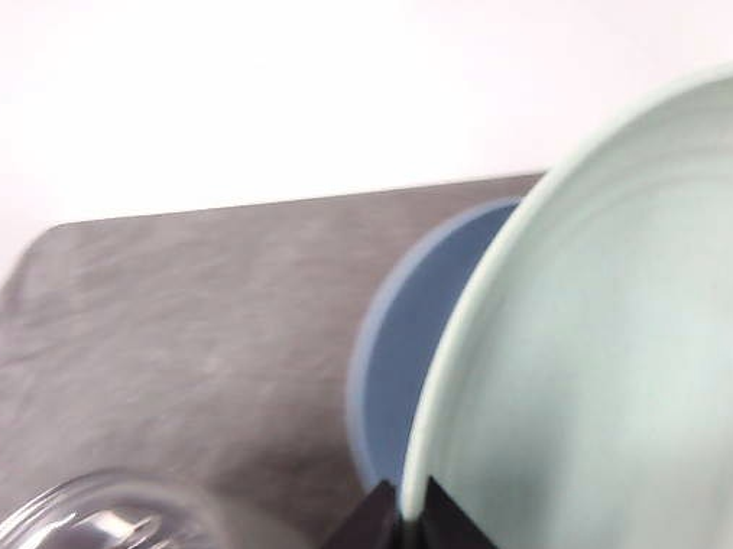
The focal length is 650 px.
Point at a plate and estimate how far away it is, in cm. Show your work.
Position in the image: (404, 321)
Opposite edges: (355, 461), (461, 212)
Apparent span = sqrt((461 - 355)^2 + (461 - 212)^2) = 271 px
Actual span ≈ 13.2 cm
Distance = focal length * actual span / apparent span = 650 * 13.2 / 271 = 31.7 cm
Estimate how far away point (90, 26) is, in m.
0.577
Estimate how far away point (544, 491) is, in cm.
15.5
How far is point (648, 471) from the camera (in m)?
0.169
